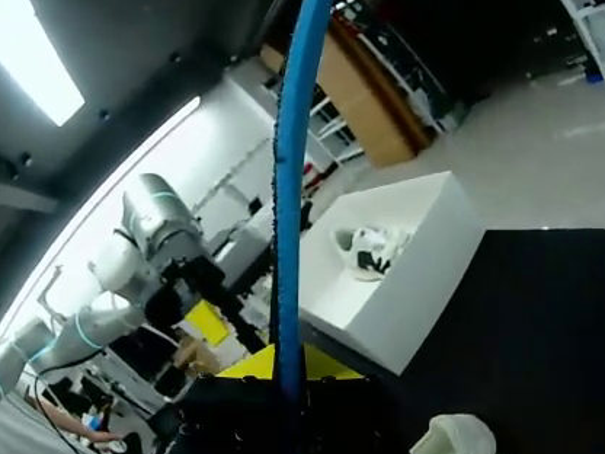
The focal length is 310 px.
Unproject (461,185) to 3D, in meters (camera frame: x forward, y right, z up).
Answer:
(2.108, 1.209, 0.321)

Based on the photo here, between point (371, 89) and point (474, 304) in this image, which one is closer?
point (474, 304)

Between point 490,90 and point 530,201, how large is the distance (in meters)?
2.161

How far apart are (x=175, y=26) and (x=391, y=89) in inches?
118.09

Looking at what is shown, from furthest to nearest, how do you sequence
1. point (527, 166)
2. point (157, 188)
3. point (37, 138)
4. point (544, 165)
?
point (37, 138)
point (527, 166)
point (544, 165)
point (157, 188)

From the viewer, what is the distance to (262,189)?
4.577 metres

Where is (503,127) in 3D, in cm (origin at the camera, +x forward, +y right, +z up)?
(215.6, 174.7, 87.3)

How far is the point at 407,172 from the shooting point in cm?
300.4

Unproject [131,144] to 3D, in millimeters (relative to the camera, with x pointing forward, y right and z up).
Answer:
(4099, -2607, 1285)

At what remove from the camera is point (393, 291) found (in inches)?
15.50

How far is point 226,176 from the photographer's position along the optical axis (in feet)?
13.617

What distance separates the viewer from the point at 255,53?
15.124ft

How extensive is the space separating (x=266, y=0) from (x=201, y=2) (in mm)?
894

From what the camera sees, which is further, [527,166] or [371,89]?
[371,89]

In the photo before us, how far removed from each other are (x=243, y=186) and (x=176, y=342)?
2472 mm

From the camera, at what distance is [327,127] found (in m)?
4.818

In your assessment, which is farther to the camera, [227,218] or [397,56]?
[227,218]

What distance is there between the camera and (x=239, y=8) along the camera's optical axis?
11.602 ft

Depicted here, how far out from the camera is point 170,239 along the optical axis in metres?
0.374

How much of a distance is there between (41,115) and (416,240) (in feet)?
12.812

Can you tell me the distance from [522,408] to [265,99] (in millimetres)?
5222

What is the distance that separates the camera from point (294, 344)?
8.6 centimetres

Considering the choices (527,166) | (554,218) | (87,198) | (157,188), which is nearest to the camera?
(157,188)
